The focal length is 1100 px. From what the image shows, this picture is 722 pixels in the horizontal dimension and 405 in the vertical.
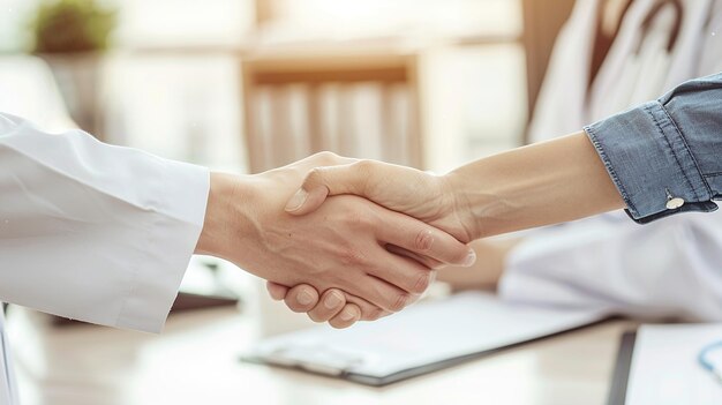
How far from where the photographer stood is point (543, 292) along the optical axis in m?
1.26

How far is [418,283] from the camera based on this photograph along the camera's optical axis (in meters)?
1.18

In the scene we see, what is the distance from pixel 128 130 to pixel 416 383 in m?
3.06

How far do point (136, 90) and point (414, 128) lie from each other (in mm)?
1537

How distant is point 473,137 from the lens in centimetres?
379

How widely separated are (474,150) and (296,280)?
2.58 metres

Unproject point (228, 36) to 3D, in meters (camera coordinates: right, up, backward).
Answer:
(-0.48, 0.60, -3.96)

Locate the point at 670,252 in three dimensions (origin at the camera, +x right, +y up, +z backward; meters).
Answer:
(0.33, -0.05, -1.17)

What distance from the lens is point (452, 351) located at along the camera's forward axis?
1092 millimetres

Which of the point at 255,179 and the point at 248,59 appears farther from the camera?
the point at 248,59

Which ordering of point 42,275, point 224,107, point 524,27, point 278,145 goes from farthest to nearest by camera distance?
point 224,107 → point 278,145 → point 524,27 → point 42,275

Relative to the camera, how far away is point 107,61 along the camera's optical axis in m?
3.18

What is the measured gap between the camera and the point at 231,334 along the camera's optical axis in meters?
1.29

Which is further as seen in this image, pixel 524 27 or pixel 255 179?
pixel 524 27

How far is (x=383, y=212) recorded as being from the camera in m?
1.15

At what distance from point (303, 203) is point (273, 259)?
0.08 metres

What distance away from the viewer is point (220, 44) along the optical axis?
388 centimetres

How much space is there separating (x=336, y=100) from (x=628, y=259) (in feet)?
5.72

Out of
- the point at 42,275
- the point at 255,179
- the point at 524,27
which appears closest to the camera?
the point at 42,275

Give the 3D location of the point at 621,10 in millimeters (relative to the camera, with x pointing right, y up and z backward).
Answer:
(318, 234, -1343)

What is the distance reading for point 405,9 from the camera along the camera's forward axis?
3.50 meters

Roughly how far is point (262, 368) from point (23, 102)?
10.1 ft

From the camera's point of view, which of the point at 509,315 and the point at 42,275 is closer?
the point at 42,275
